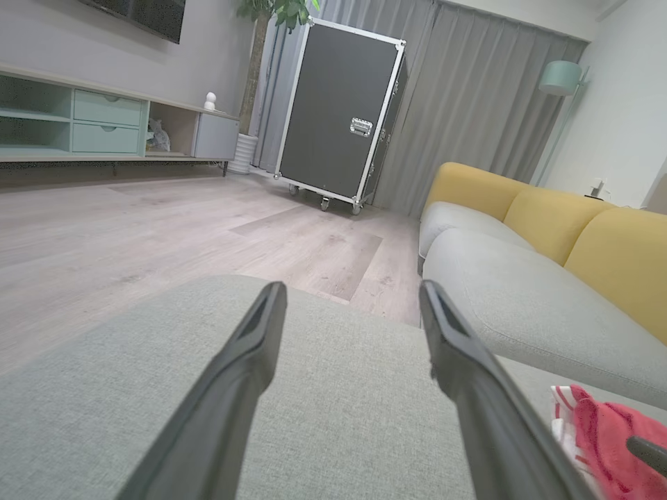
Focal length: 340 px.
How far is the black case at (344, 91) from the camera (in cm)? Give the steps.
True size ≈ 117.9 cm
Edge pixels: (318, 194), (361, 30)
Apparent size = √((361 − 318)² + (194 − 30)²) = 170 px
Distance from the camera = focal length × true size / apparent size = 340 × 117.9 / 170 = 235.8 cm
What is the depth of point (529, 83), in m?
3.189
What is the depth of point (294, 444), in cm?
23.8
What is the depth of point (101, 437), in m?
0.209
